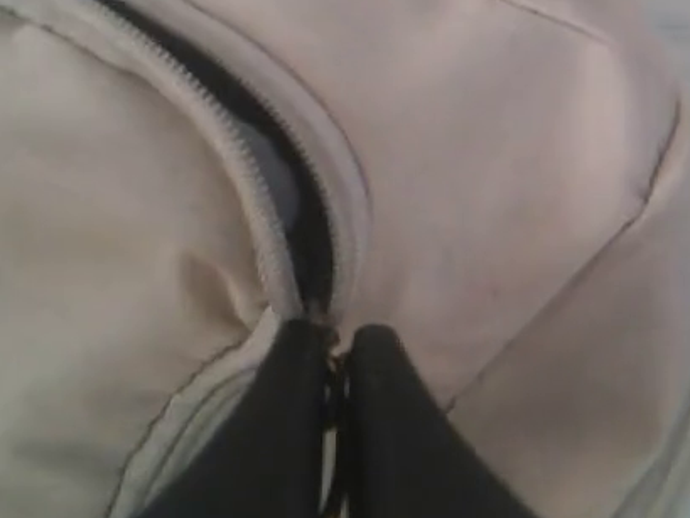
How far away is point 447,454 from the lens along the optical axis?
87mm

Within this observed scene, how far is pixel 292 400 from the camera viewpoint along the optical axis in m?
0.10

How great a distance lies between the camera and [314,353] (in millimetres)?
108

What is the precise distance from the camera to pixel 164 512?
0.08m

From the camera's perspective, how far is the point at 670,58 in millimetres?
316

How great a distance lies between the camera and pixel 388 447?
3.44 inches

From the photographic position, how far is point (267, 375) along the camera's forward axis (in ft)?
0.33

